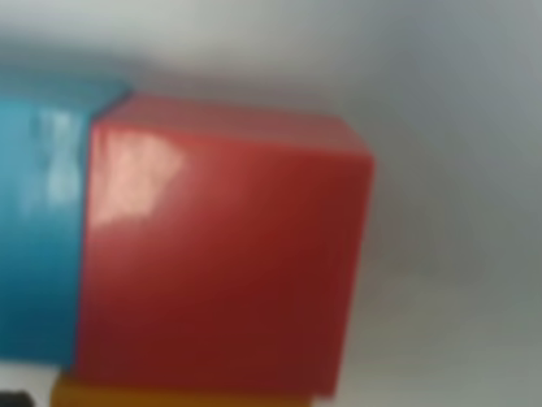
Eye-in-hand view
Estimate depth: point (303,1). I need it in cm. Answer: 14.7 cm
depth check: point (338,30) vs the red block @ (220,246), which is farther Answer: point (338,30)
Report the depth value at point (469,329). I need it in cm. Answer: 16.5 cm
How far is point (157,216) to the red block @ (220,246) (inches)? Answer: 0.4 in
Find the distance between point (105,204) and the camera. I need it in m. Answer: 0.116 m
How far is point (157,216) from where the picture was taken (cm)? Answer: 11.6 cm
